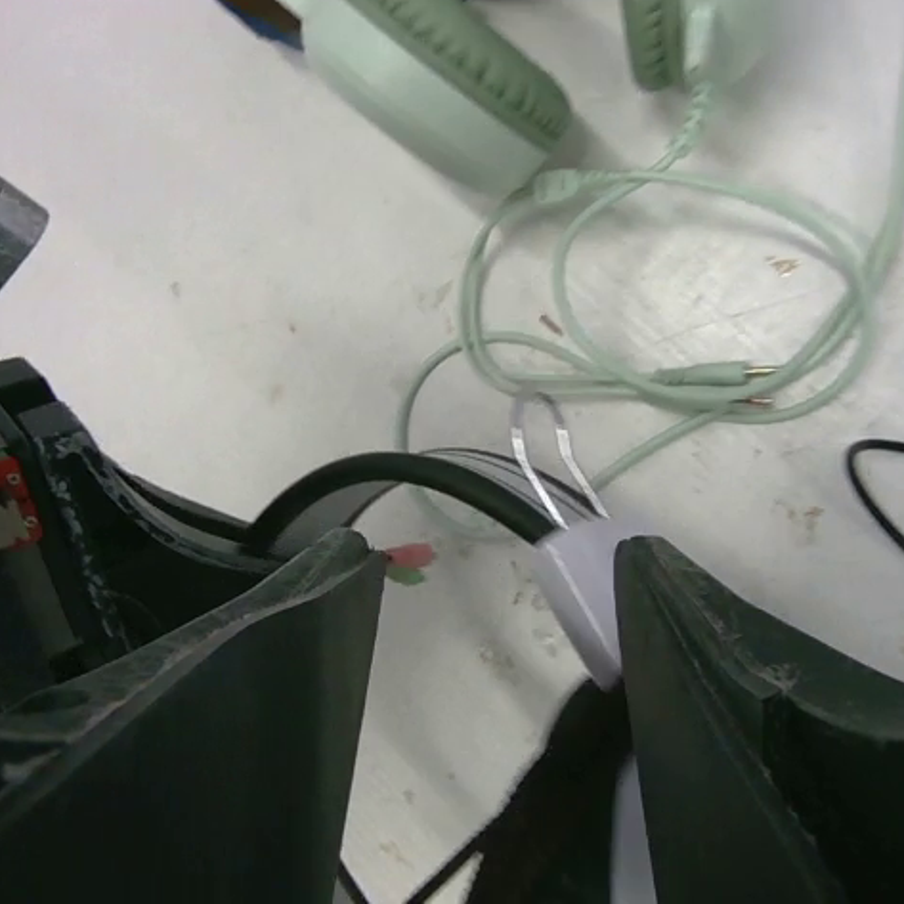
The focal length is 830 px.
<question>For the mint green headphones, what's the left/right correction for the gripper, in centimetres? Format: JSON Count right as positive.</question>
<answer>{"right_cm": -2.7}</answer>
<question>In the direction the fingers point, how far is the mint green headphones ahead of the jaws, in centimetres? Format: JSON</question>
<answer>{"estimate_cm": 17.6}</answer>
